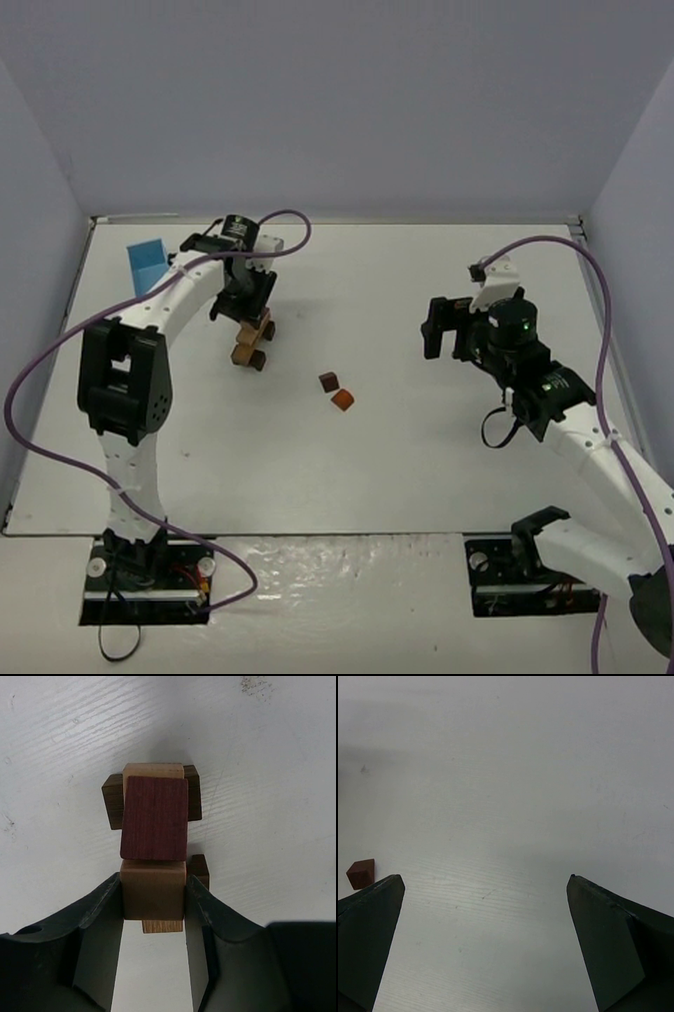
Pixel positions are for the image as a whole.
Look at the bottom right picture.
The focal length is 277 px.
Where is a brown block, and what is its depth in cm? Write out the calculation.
Position in the image: (360, 874)
Edge pixels: (347, 877), (374, 872)
Span in the image = √((374 − 347)² + (877 − 872)²) = 27 px
True span ≈ 3.4 cm
Distance = focal length × true span ÷ span in the image = 277 × 3.4 ÷ 27 = 34.9 cm
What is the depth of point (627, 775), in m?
0.374
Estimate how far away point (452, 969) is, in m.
0.324
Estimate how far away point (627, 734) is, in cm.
39.4
